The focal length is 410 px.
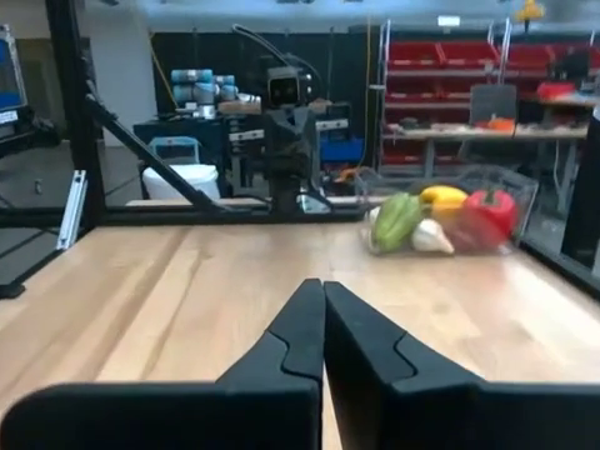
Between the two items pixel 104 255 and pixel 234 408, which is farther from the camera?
pixel 104 255

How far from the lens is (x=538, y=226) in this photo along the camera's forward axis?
10.639ft

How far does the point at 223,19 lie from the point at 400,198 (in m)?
3.968

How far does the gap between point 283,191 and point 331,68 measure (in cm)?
361.9

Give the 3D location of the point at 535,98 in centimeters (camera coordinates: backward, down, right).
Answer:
(-383.9, -118.7, 220.4)

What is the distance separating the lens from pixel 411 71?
13.165 feet

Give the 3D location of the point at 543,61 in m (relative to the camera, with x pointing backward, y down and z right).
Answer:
(-3.937, -1.566, 2.333)

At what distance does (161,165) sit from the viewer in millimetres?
730

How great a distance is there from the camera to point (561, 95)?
378.9 cm

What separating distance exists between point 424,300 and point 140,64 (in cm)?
465.6

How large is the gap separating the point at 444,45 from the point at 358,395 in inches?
176.59

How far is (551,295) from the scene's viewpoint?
0.502 meters

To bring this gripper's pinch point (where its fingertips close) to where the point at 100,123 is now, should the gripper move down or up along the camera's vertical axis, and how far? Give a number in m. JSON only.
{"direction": "up", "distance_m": 0.198}

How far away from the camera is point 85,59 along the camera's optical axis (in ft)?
2.218

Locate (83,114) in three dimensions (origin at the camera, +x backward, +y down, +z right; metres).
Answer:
(-0.691, -0.191, -0.375)

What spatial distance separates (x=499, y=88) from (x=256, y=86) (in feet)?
11.673

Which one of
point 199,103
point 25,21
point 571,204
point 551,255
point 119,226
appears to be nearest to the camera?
point 551,255

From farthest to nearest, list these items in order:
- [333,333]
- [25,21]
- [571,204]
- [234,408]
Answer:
1. [25,21]
2. [571,204]
3. [333,333]
4. [234,408]

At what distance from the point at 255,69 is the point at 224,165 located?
231.1 centimetres

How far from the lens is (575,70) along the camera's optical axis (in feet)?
12.741

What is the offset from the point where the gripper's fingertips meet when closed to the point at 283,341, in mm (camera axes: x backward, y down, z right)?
(39, 1, -11)

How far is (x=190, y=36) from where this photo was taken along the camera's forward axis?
12.939ft

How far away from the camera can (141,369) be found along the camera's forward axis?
0.368 metres

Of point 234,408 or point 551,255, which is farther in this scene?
point 551,255

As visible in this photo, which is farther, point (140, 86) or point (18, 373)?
point (140, 86)

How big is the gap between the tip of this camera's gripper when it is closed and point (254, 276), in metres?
0.453

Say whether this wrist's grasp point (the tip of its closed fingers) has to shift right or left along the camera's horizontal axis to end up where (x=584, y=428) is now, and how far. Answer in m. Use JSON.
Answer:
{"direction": "right", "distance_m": 0.018}
